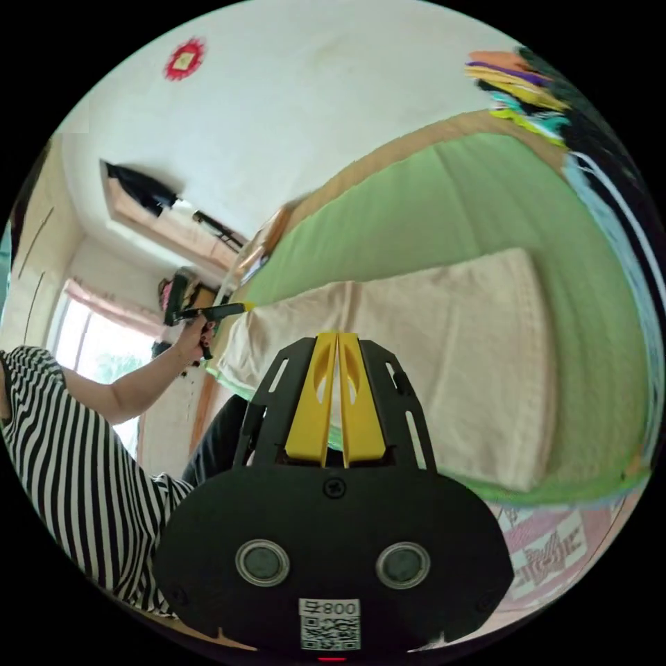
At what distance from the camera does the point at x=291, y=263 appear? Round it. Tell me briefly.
Close to 82 centimeters.
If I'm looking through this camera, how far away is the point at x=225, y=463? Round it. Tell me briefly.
Looks like 48 centimeters.
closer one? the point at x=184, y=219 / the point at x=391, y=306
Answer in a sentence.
Pretty sure it's the point at x=391, y=306.
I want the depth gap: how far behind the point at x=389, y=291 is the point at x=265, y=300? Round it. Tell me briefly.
51 centimeters behind.
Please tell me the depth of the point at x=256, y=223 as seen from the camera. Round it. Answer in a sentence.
Its depth is about 145 centimeters.
